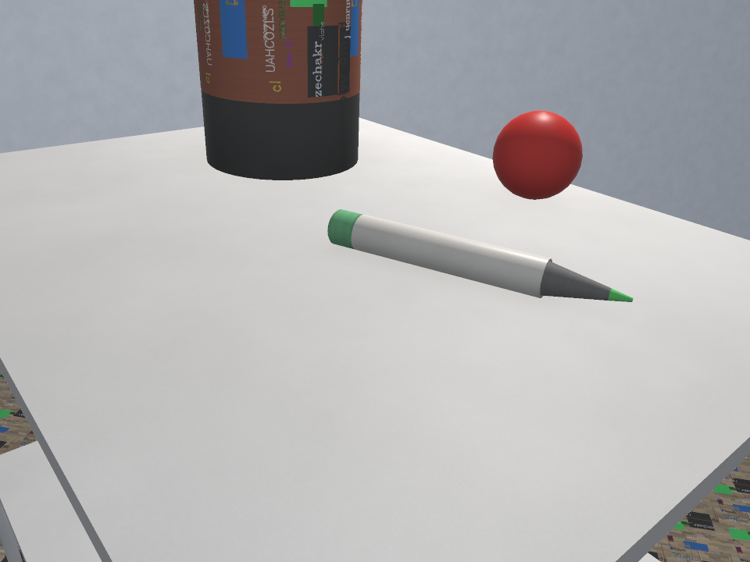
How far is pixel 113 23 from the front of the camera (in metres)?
2.308

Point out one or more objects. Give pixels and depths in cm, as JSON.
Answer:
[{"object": "marker", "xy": [465, 257], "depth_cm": 23.6}]

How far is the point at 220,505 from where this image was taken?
5.54 inches

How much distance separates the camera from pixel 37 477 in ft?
1.368

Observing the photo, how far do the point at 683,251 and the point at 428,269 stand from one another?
11.4cm

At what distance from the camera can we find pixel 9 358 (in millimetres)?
187

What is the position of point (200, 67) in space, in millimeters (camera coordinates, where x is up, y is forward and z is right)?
(113, 342, -92)

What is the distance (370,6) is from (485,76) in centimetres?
62.0

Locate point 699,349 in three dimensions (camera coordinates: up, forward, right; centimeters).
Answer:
(-2.2, 20.6, 10.3)

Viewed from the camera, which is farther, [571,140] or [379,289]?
[571,140]

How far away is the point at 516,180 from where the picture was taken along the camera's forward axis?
31.3 centimetres

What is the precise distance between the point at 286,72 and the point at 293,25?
22 mm

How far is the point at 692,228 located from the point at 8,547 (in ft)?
1.598

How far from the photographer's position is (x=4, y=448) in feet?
7.255

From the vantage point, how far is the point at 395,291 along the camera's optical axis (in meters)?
0.234

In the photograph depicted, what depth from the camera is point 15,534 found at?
0.376 meters

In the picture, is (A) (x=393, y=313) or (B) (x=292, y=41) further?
(B) (x=292, y=41)
